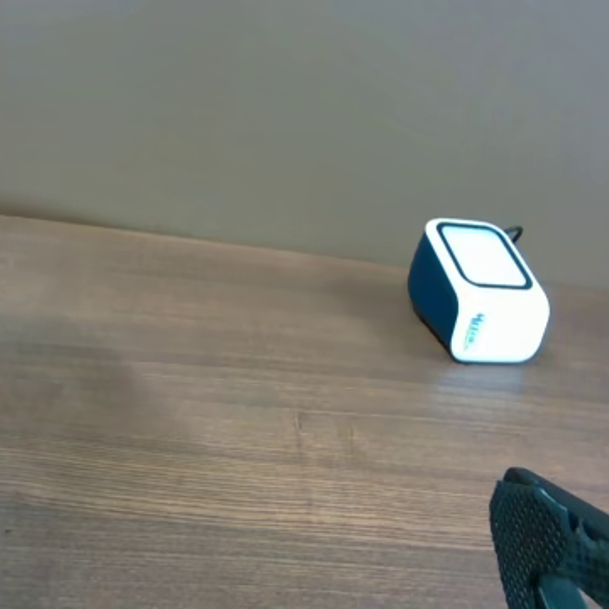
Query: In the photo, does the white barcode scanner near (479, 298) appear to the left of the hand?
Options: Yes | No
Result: No
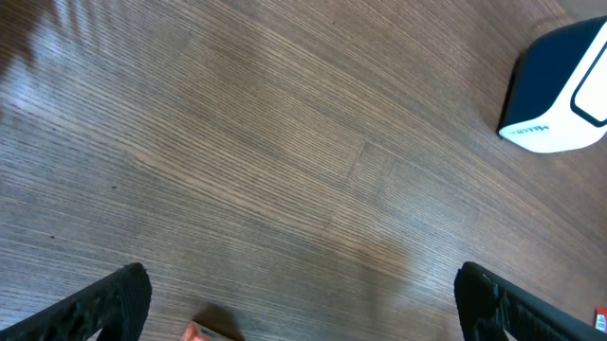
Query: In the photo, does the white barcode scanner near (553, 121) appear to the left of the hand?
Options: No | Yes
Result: No
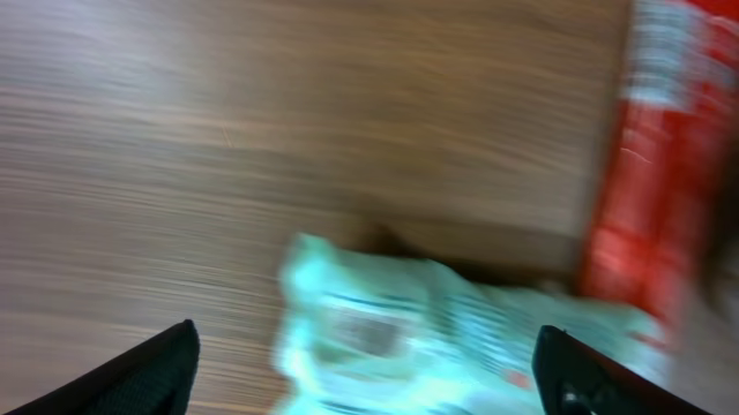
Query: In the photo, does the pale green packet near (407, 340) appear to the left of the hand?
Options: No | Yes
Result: No
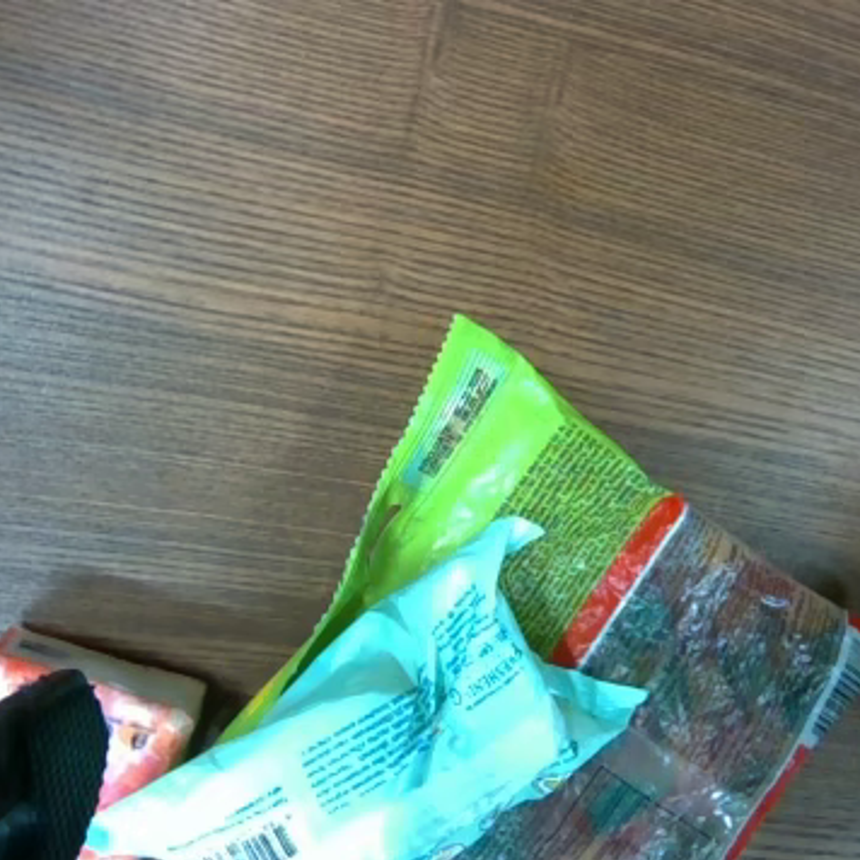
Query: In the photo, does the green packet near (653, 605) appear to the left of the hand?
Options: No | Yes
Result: No
